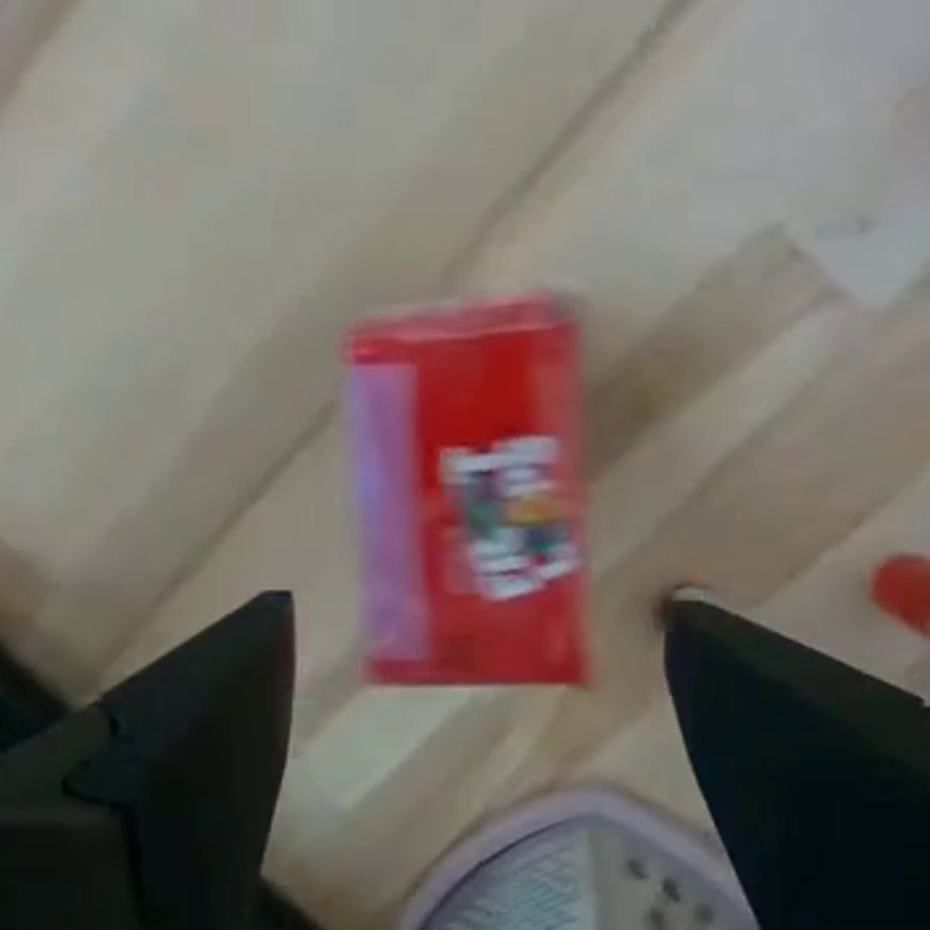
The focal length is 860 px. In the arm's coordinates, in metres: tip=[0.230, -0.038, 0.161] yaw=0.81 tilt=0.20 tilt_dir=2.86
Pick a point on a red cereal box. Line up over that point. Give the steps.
Red cereal box: at (462, 488)
Where the gripper would land: (485, 555)
Offset right in the image ≈ -0.004 m
Offset up in the image ≈ 0.011 m
Image right, in the arm's axes = (cos(yaw), sin(yaw)) = (cos(0.81), sin(0.81)) = (0.689, 0.724)
Image up, in the arm's axes = (-sin(yaw), cos(yaw)) = (-0.724, 0.689)
Move = offset right * image right + offset up * image up = -0.004 * (0.689, 0.724) + 0.011 * (-0.724, 0.689) = (-0.011, 0.005) m
Target = tip + move = (0.230, -0.038) + (-0.011, 0.005) = (0.219, -0.033) m
Distance to move = sqrt((-0.011)^2 + 0.005^2) = 0.012 m
Lined up already (within 0.02 m)? 0.012 < 0.02, so yes
